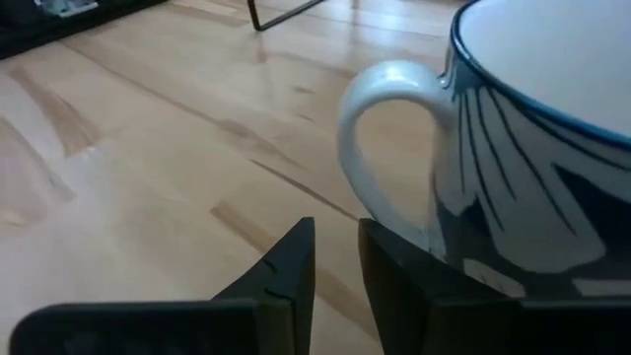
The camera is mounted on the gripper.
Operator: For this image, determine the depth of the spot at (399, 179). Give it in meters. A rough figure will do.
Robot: 0.19 m.
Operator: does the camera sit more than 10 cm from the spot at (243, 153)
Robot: Yes.
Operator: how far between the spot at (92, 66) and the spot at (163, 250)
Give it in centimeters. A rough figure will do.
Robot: 29 cm.
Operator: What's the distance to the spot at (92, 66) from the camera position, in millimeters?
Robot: 348 mm.
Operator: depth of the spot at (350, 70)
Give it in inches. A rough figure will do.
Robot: 11 in.
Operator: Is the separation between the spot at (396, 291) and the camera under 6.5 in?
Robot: Yes.
